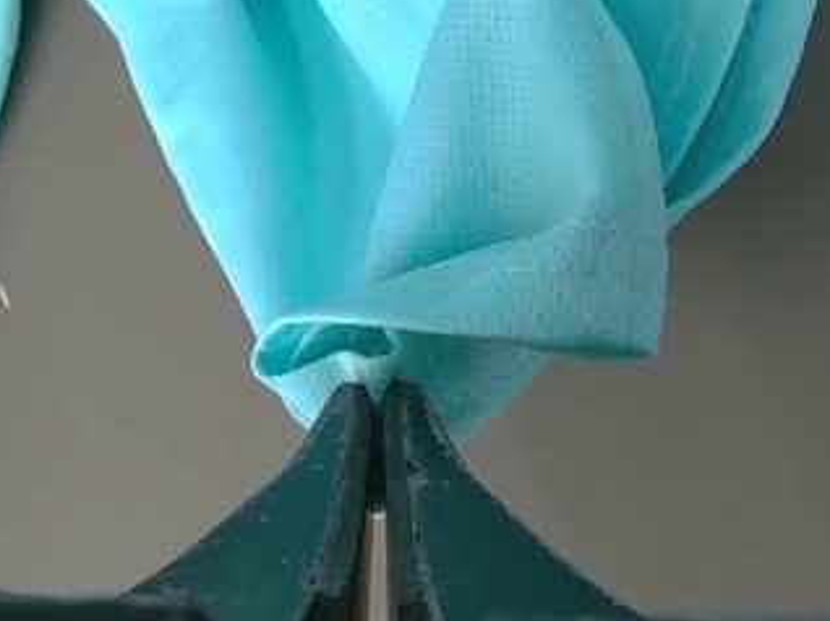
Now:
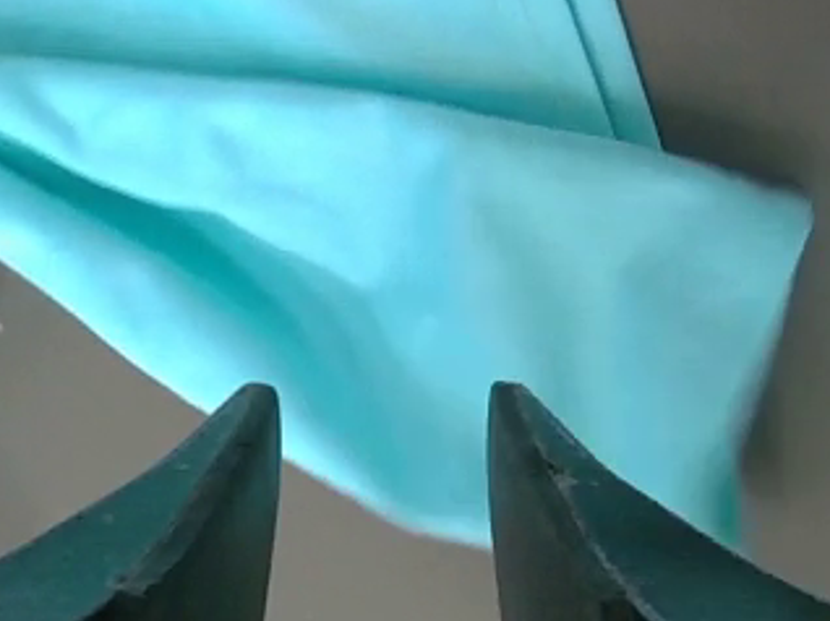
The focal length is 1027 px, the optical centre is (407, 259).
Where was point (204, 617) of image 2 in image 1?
on the gripper
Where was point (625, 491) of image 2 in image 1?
on the gripper
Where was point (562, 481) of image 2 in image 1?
on the gripper
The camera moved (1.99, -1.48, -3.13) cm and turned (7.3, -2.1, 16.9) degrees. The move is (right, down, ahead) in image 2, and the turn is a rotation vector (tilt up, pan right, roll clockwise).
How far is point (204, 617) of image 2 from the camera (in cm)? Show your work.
In image 1: it moves with the camera, so can't triangulate
Depth by eye ≈ 9.2 cm
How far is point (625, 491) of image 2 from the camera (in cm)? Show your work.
In image 1: it moves with the camera, so can't triangulate
Depth by eye ≈ 10.1 cm
